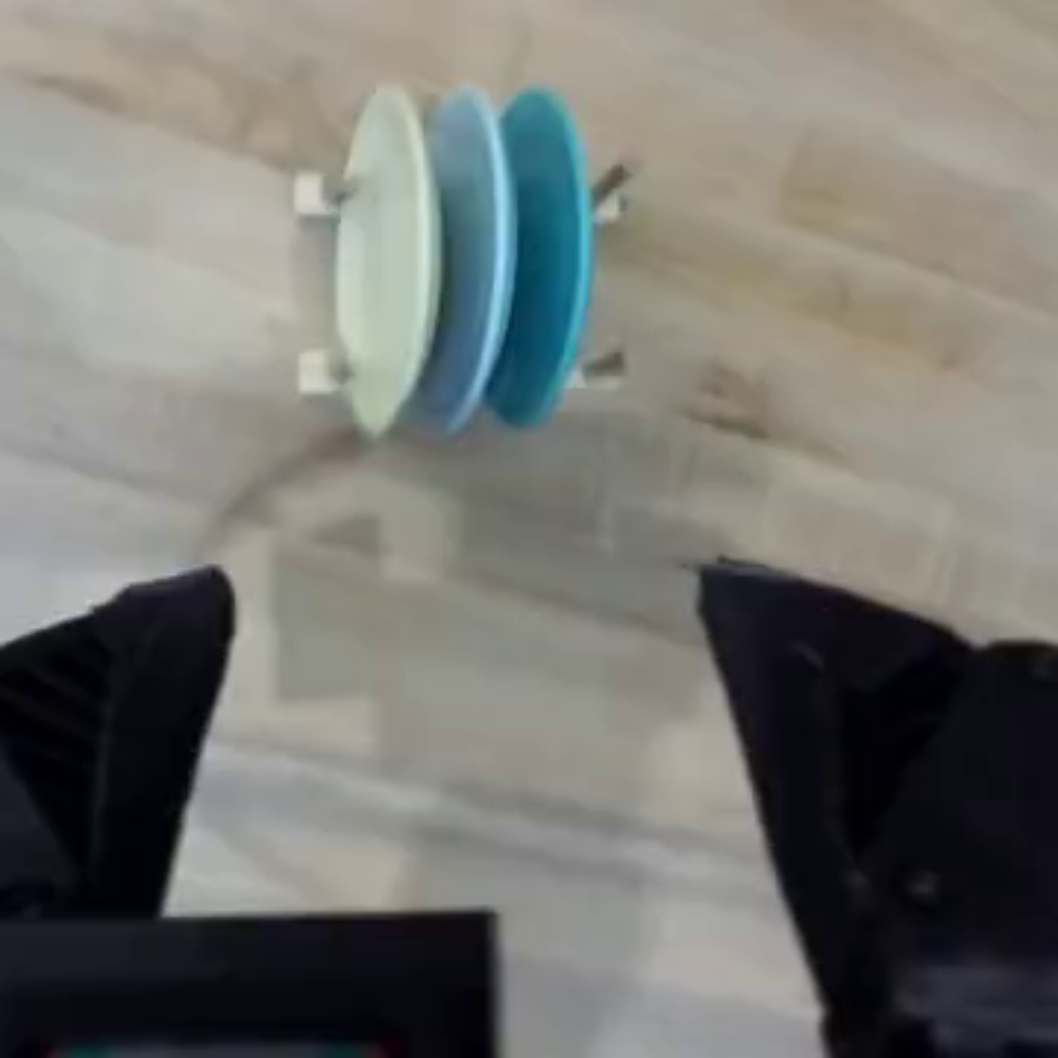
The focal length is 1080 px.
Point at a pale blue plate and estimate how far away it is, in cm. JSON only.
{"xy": [462, 263], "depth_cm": 32.5}
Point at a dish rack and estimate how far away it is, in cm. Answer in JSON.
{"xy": [315, 371], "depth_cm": 40.9}
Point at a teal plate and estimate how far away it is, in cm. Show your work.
Pixel: (542, 251)
Opposite edges: (533, 423), (551, 91)
Span in the image = √((551 − 533)² + (423 − 91)²) = 332 px
Real span ≈ 10.3 cm
Distance from the camera = focal length × real span / span in the image = 1080 × 10.3 / 332 = 33.5 cm
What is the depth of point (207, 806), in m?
0.427
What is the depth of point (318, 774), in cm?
43.3
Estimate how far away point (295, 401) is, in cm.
42.4
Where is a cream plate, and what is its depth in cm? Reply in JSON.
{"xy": [383, 263], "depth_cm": 35.9}
